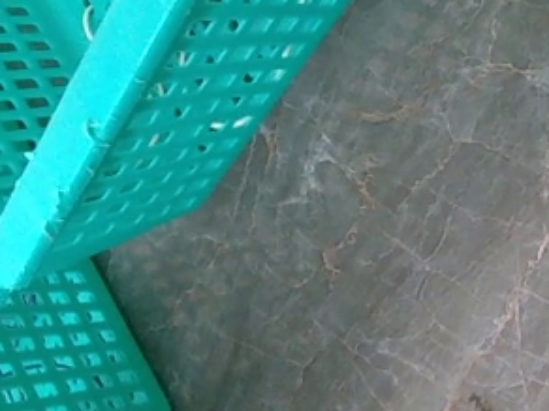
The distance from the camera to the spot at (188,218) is 0.319 m.
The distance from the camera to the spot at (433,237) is 0.235 m.
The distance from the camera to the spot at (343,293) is 0.263 m.
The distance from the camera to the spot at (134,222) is 0.263 m.
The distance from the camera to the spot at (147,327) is 0.345 m.
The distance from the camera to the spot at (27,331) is 0.302 m.
